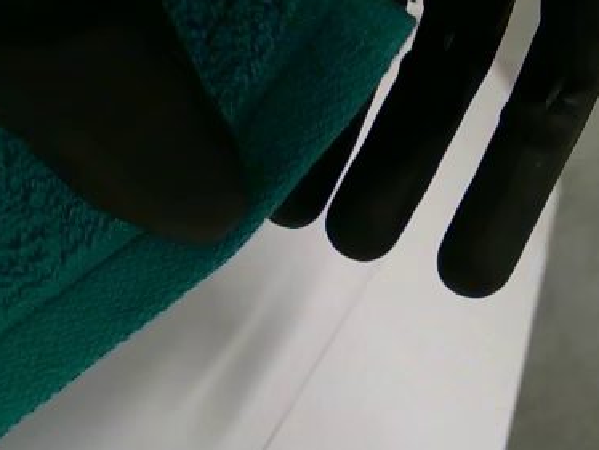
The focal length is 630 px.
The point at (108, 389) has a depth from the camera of 0.186 m.
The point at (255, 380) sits 0.230 m from the camera.
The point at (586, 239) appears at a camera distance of 0.684 m.
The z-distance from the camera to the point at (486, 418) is 0.336 m.
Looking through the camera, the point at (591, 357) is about 0.747 m away.
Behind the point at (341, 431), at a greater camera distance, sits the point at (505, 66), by 0.382 m.
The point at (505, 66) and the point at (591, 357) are 0.364 m apart.
